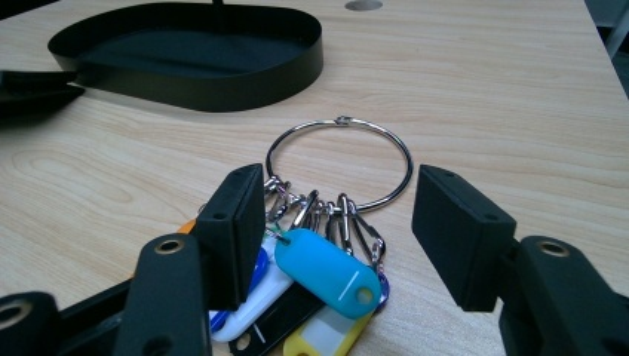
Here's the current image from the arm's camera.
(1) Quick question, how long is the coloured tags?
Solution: about 4.6 cm
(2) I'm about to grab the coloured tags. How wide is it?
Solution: about 2.1 cm
